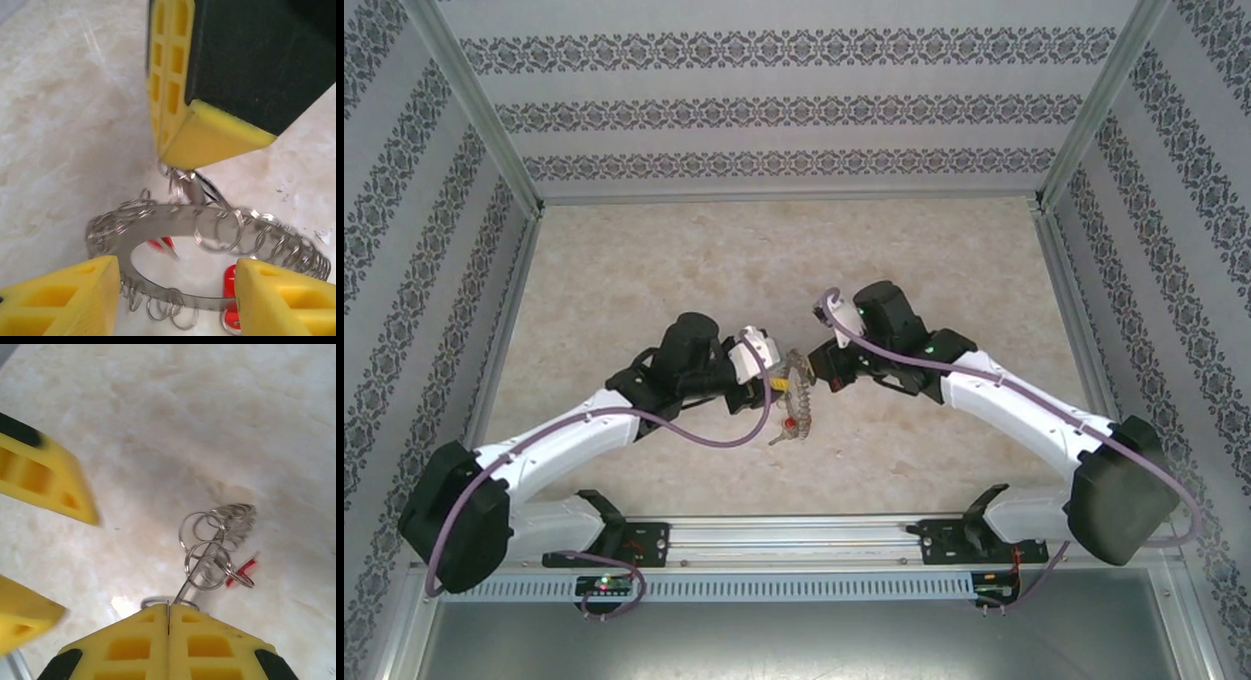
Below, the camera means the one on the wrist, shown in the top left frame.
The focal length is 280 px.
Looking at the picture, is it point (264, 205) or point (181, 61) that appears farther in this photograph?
point (264, 205)

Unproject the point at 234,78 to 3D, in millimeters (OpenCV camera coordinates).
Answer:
(19, -25, 76)

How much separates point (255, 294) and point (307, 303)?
0.046ft

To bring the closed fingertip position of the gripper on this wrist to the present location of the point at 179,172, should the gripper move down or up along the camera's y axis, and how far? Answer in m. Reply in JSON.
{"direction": "up", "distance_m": 0.033}

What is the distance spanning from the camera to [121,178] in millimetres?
304

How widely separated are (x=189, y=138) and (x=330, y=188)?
23.2cm

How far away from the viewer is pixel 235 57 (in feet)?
0.240

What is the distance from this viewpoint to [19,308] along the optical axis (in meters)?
0.061

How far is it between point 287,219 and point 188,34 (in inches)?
8.73

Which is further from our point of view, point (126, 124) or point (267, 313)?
point (126, 124)

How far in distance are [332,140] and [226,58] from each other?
0.895ft

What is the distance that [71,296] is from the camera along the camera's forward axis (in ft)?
0.234

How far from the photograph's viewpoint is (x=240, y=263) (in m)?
0.087

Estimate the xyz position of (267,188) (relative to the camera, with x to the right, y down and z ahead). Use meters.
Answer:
(0.100, 0.020, 0.272)

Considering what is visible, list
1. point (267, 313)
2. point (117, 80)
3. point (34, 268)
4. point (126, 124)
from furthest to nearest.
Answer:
point (117, 80) > point (126, 124) > point (34, 268) > point (267, 313)

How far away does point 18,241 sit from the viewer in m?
0.279

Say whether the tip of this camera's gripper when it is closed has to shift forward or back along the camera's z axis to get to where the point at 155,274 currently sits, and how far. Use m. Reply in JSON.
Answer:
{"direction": "forward", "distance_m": 0.149}

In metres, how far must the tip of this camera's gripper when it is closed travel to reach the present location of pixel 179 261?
0.159

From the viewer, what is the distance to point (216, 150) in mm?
95

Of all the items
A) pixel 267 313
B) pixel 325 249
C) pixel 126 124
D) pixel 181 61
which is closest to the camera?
pixel 267 313

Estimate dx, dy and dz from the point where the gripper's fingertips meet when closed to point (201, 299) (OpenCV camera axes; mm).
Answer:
(24, 71, 126)

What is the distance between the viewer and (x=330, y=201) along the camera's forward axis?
0.836 feet

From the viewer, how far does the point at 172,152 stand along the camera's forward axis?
9.9cm

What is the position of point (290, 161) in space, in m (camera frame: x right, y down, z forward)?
(0.128, -0.007, 0.285)

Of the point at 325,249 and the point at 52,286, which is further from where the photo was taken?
the point at 325,249

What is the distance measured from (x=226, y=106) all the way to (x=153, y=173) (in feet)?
0.740

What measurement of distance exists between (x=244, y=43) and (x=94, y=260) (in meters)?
0.076
